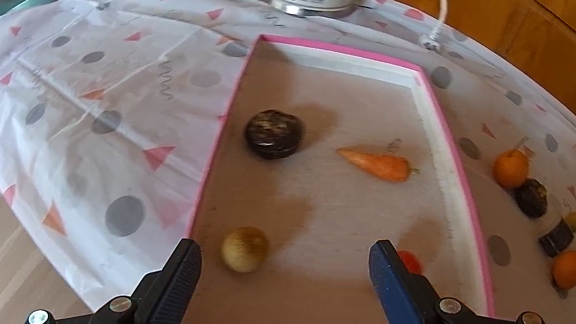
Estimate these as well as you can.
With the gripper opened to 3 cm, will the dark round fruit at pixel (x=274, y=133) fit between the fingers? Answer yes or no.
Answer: No.
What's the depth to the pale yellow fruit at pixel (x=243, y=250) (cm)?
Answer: Close to 16.0 cm.
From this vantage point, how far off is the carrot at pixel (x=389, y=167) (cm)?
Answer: About 22.3 cm from the camera.
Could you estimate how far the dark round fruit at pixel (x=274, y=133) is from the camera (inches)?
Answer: 8.7 in from the camera.
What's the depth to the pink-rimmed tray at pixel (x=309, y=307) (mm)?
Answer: Maybe 164 mm.
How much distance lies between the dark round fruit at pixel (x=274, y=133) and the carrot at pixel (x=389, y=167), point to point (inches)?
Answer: That's roughly 3.6 in.
